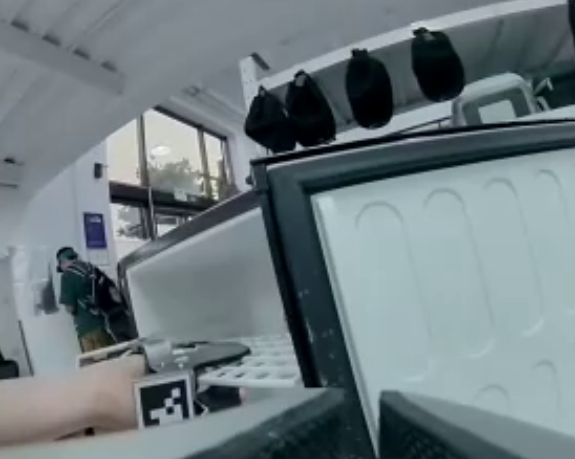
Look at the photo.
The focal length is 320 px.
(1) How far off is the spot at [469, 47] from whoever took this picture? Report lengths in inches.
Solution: 38.0 inches.
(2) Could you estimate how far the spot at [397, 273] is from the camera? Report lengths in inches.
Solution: 9.2 inches.
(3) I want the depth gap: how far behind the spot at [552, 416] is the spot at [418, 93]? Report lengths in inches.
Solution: 40.1 inches.
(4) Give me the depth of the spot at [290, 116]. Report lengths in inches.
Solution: 39.5 inches.
